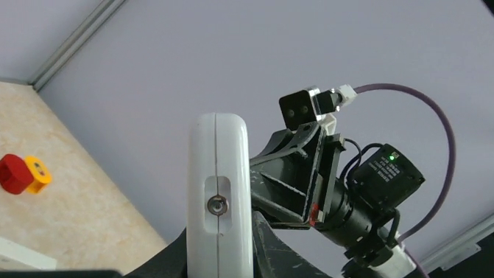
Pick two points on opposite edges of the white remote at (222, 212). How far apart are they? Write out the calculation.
True size ≈ 1.7 cm
Endpoints: (188, 212), (250, 212)
Apparent size = 250 - 188 = 62 px
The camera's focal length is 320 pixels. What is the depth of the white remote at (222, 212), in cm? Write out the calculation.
Depth = focal length * true size / apparent size = 320 * 1.7 / 62 = 8.8 cm
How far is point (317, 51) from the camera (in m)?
0.772
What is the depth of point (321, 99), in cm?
33.7
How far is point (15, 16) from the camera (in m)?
0.629
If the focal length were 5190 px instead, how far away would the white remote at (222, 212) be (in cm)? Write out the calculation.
Depth = focal length * true size / apparent size = 5190 * 1.7 / 62 = 142.3 cm
